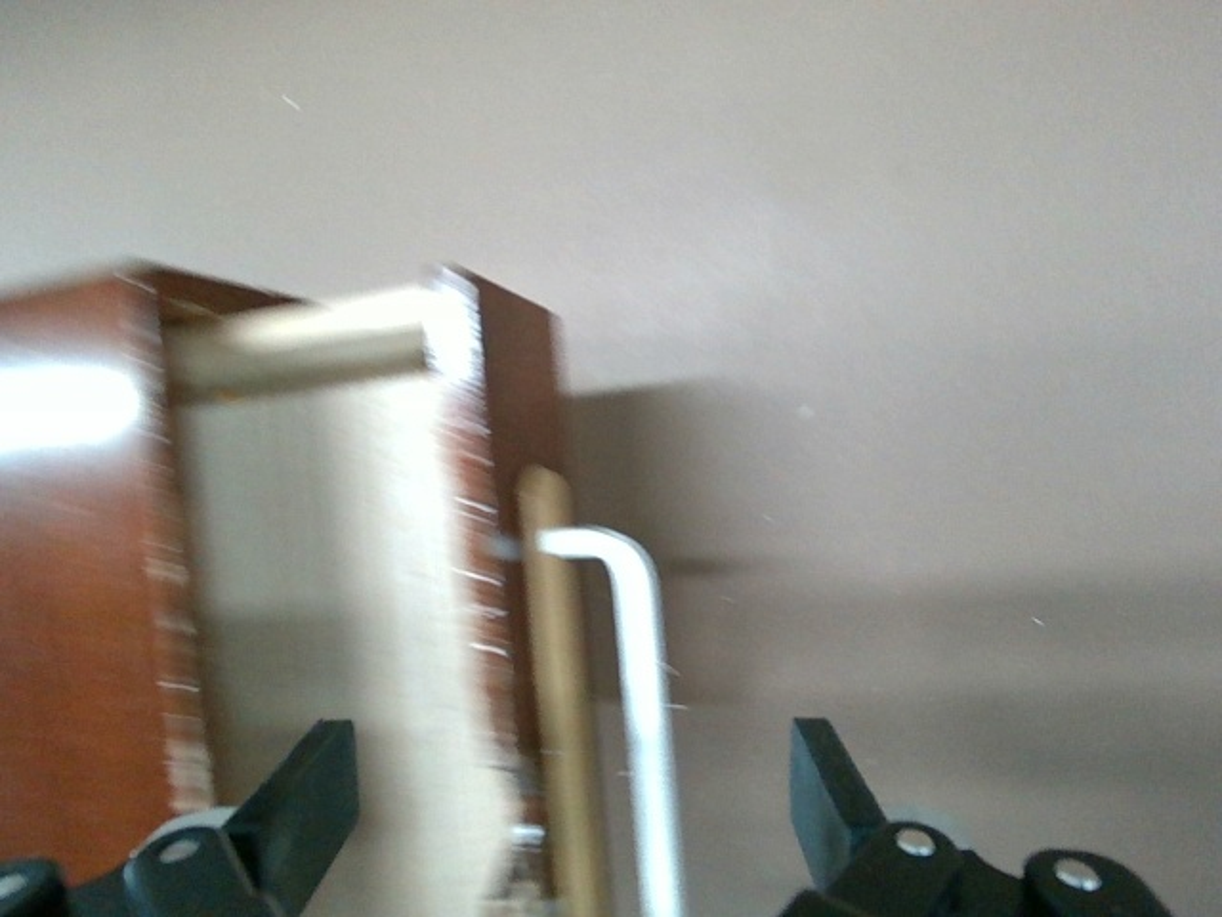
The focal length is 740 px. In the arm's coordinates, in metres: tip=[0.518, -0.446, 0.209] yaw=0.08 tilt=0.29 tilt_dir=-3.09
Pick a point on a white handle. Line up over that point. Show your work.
White handle: at (640, 726)
Spot straight below the gripper: (652, 642)
Gap right in the picture ≈ -0.004 m
Gap up in the picture ≈ -0.029 m
Picture right, in the arm's axes = (cos(yaw), sin(yaw)) = (cos(0.08), sin(0.08)) = (0.997, 0.080)
Picture up, in the arm's axes = (-sin(yaw), cos(yaw)) = (-0.080, 0.997)
Move = gap right × picture right + gap up × picture up = -0.004 × (0.997, 0.080) + (-0.029) × (-0.080, 0.997) = (-0.002, -0.029) m
Target = tip + move = (0.518, -0.446) + (-0.002, -0.029) = (0.516, -0.475) m
Distance to move = √((-0.002)² + (-0.029)²) = 0.029 m
Lined up before moving (within 0.02 m)? 0.029 ≥ 0.02, so no
